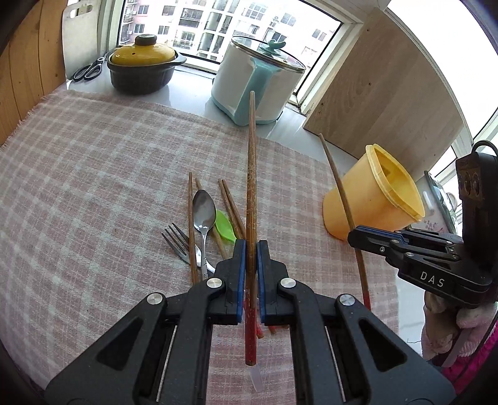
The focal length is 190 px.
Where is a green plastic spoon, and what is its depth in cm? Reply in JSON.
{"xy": [222, 222], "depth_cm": 23.6}
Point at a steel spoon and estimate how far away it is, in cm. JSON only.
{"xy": [203, 204], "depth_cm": 22.9}
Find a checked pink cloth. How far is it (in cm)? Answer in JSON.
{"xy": [94, 170], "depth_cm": 20.3}
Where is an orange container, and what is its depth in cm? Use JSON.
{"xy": [382, 196], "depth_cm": 20.0}
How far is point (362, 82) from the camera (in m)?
0.35
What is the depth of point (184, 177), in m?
0.26
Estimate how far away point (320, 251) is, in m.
0.28
